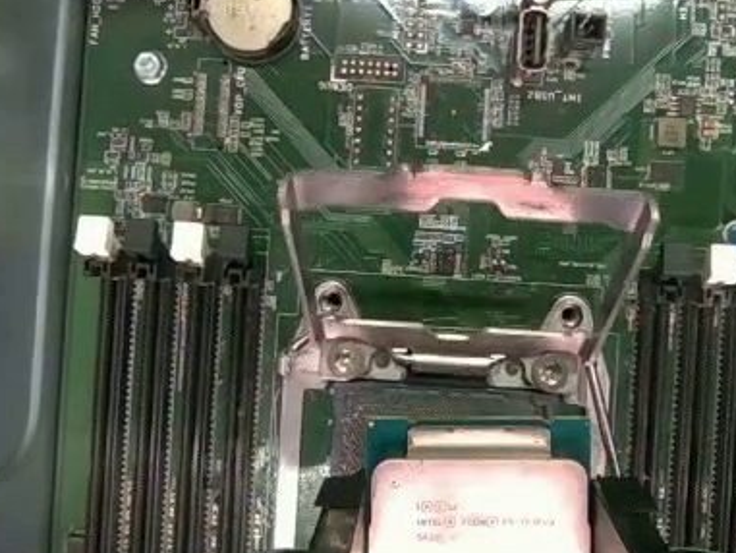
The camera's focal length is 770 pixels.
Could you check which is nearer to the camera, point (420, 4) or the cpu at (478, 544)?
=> the cpu at (478, 544)
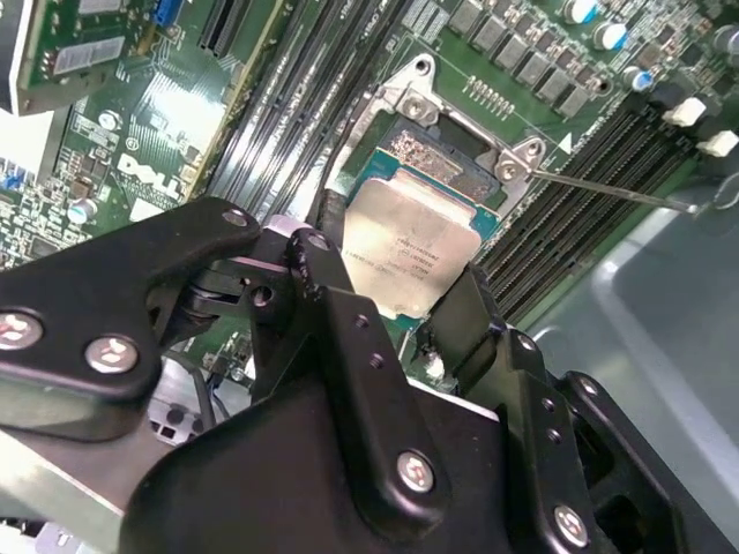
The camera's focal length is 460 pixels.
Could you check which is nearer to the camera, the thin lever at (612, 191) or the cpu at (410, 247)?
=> the cpu
